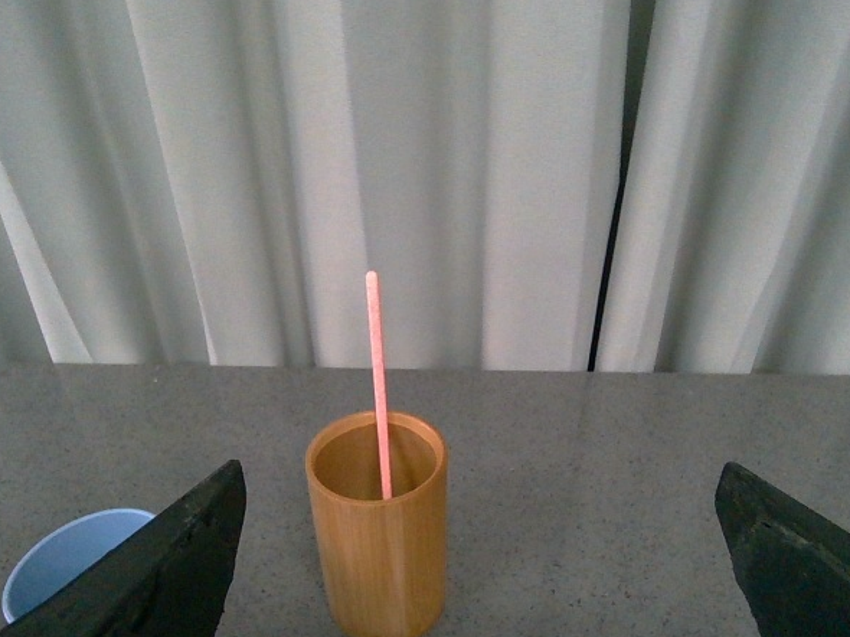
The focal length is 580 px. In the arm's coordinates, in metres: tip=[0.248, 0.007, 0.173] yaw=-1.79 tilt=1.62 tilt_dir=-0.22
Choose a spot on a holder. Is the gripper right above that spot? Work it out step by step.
Holder: pixel (379, 559)
Spot straight below the gripper: below the image
Offset right in the image ≈ -0.038 m
Offset up in the image ≈ 0.150 m
Image right, in the arm's axes = (cos(yaw), sin(yaw)) = (cos(-1.79), sin(-1.79)) = (-0.217, -0.976)
Image up, in the arm's axes = (-sin(yaw), cos(yaw)) = (0.976, -0.217)
Move = offset right · image right + offset up · image up = -0.038 · (-0.217, -0.976) + 0.150 · (0.976, -0.217) = (0.155, 0.005) m
New position = tip + move = (0.248, 0.007) + (0.155, 0.005) = (0.403, 0.012) m
Distance to move = √(0.155² + 0.005²) = 0.155 m
Lined up (within 0.02 m)? 0.155 ≥ 0.02, so no
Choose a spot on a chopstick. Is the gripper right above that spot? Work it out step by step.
Chopstick: pixel (376, 378)
Spot straight below the gripper: below the image
Offset right in the image ≈ -0.039 m
Offset up in the image ≈ 0.226 m
Image right, in the arm's axes = (cos(yaw), sin(yaw)) = (cos(-1.79), sin(-1.79)) = (-0.217, -0.976)
Image up, in the arm's axes = (-sin(yaw), cos(yaw)) = (0.976, -0.217)
Move = offset right · image right + offset up · image up = -0.039 · (-0.217, -0.976) + 0.226 · (0.976, -0.217) = (0.229, -0.011) m
New position = tip + move = (0.248, 0.007) + (0.229, -0.011) = (0.477, -0.004) m
Distance to move = √(0.229² + (-0.011)²) = 0.229 m
Lined up (within 0.02 m)? 0.229 ≥ 0.02, so no
